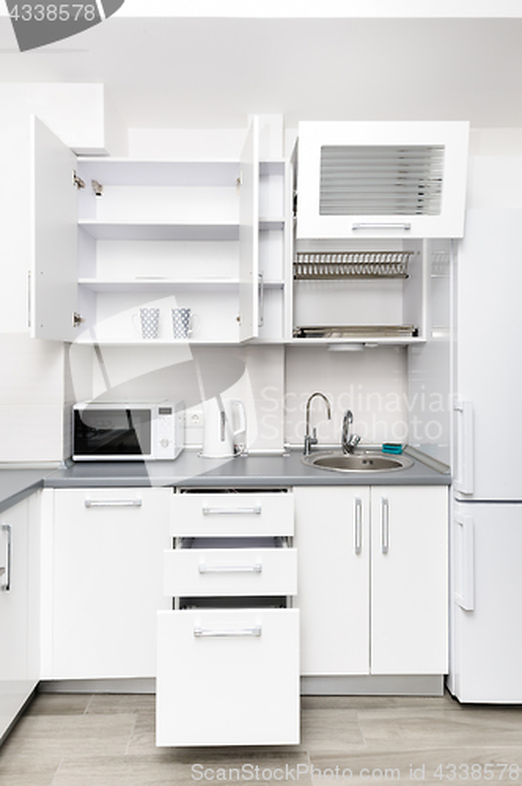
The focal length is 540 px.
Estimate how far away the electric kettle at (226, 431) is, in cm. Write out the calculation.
Edges: (220, 398), (220, 458)
Actual size ≈ 26.0 cm
Apparent size = 458 − 398 = 60 px
Distance = focal length × actual size / apparent size = 540 × 26.0 / 60 = 234.0 cm
